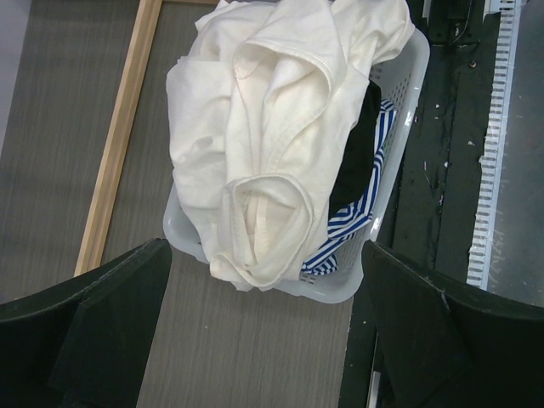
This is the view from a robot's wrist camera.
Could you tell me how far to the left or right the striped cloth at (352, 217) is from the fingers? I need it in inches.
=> Approximately 3.7 in to the right.
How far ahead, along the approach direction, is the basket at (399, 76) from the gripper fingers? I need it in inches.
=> The basket at (399, 76) is 12.6 in ahead.
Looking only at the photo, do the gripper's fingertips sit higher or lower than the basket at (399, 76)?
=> The gripper's fingertips are lower in the photo.
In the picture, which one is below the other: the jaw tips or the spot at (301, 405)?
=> In the picture, the spot at (301, 405) is below the jaw tips.
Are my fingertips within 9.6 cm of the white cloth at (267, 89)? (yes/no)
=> no
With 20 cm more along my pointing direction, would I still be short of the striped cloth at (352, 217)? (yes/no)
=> no
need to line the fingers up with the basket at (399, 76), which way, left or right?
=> My answer: right.
